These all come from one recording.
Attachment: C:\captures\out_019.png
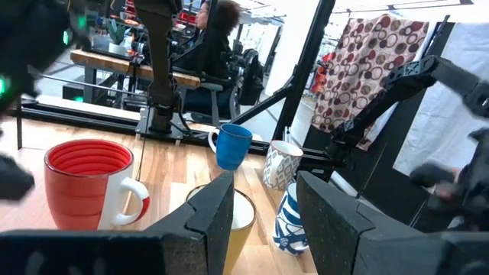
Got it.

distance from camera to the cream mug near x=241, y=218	31 centimetres
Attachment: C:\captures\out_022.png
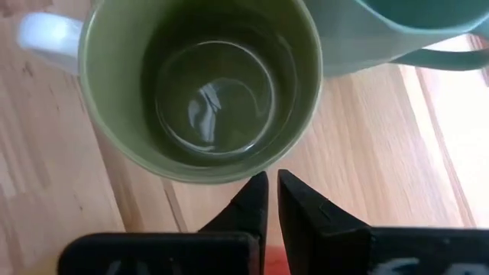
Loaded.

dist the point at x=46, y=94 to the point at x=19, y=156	6 centimetres
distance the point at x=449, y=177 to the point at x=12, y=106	41 centimetres
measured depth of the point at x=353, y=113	20 centimetres
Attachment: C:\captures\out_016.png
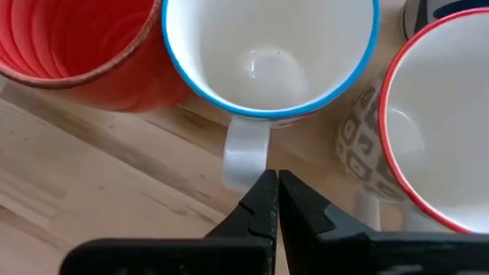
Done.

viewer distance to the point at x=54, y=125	27 centimetres
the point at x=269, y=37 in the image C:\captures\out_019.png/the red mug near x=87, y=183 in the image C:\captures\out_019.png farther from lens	the point at x=269, y=37 in the image C:\captures\out_019.png
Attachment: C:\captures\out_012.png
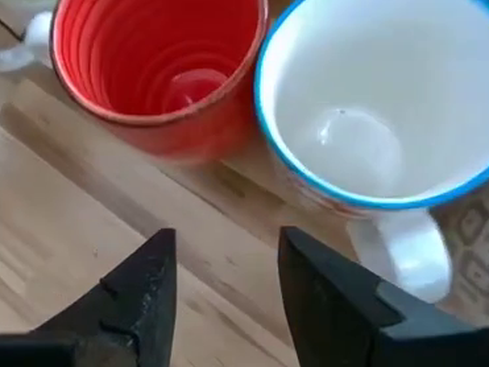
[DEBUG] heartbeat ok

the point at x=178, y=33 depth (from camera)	22 centimetres
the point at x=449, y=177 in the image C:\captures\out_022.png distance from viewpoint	25 centimetres
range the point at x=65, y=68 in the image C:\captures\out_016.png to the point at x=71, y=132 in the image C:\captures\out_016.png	13 centimetres
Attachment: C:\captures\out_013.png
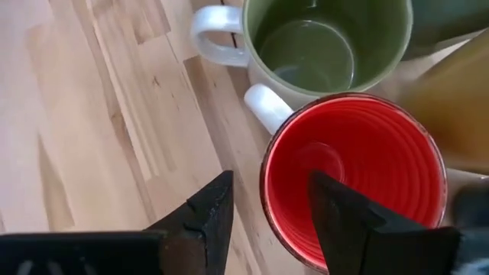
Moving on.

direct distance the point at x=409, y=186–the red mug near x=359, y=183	4 centimetres
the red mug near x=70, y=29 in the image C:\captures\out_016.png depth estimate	16 centimetres
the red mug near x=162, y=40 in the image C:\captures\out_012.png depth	22 centimetres
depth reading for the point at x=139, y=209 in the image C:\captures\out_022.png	22 centimetres
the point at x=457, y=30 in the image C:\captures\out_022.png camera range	10 centimetres
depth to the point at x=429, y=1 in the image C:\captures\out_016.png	16 centimetres
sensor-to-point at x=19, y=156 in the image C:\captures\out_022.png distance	22 centimetres
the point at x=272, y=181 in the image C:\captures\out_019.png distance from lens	61 centimetres
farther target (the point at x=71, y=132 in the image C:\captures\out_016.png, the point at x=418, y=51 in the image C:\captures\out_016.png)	the point at x=71, y=132 in the image C:\captures\out_016.png
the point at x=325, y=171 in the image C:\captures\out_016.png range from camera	24 centimetres
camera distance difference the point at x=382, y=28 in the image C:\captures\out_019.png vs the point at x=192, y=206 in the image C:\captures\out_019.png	219 centimetres
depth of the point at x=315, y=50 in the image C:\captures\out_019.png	69 centimetres
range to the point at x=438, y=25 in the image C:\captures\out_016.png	10 centimetres
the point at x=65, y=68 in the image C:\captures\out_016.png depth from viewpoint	16 centimetres
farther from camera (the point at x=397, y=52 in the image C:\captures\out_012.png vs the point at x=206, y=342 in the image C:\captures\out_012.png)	the point at x=206, y=342 in the image C:\captures\out_012.png
